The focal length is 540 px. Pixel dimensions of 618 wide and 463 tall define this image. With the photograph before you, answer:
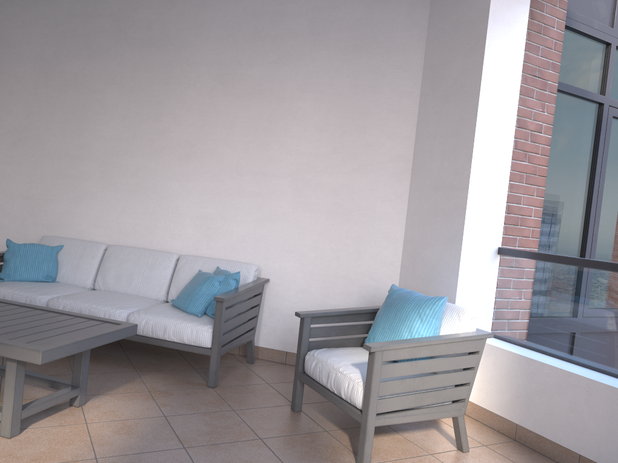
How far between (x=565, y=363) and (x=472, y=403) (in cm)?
67

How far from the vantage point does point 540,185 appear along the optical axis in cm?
372

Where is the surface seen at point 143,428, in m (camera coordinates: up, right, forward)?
(-1.02, -0.85, 2.76)

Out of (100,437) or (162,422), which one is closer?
(100,437)

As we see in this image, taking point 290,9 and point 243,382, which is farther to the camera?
point 290,9

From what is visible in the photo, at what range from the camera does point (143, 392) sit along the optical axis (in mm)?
3252

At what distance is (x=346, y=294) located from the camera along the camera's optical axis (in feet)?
13.3

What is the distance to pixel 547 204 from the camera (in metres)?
4.22

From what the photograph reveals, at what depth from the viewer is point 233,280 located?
3.74 metres

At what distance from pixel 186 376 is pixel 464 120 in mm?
2517

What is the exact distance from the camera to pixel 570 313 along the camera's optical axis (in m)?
3.10

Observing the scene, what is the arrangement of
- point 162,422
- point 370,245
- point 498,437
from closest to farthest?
point 162,422, point 498,437, point 370,245

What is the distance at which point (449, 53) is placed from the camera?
3.65m

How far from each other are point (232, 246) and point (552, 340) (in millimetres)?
2407

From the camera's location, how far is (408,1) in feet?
12.8

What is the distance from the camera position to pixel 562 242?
434 cm

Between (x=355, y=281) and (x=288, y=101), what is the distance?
1488 millimetres

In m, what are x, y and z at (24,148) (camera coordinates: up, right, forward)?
(0.76, -2.60, 4.89)

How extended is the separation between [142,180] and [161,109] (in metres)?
0.62

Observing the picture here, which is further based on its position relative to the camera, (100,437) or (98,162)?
(98,162)

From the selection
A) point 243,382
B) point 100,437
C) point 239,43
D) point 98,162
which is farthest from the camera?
point 98,162

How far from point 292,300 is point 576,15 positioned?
313 centimetres

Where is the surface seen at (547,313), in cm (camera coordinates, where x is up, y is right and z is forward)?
(-50, 144, 323)
